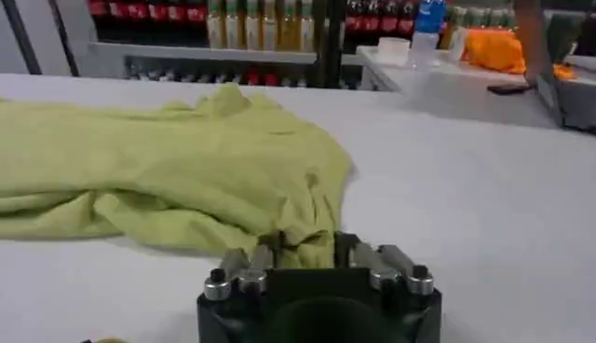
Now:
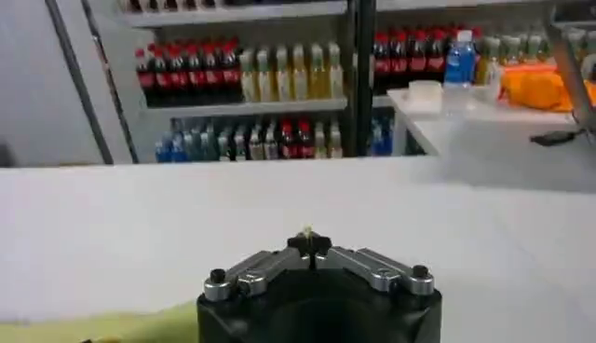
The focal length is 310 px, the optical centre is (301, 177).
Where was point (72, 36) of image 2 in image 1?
out of view
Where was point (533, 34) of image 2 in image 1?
[495, 9]
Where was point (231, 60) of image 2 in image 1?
out of view
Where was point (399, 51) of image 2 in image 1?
[371, 9]
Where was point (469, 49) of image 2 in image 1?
[440, 1]
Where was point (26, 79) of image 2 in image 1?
out of view
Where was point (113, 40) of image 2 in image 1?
out of view
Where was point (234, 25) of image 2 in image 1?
out of view
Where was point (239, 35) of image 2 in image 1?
out of view
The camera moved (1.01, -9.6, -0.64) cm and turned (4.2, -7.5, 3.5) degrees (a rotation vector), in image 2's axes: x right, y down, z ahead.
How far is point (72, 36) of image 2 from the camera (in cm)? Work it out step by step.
Same point in image 1: out of view, so can't triangulate
Estimated depth ≈ 177.2 cm
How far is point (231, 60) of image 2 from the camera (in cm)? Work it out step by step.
Same point in image 1: out of view, so can't triangulate
Estimated depth ≈ 124.8 cm
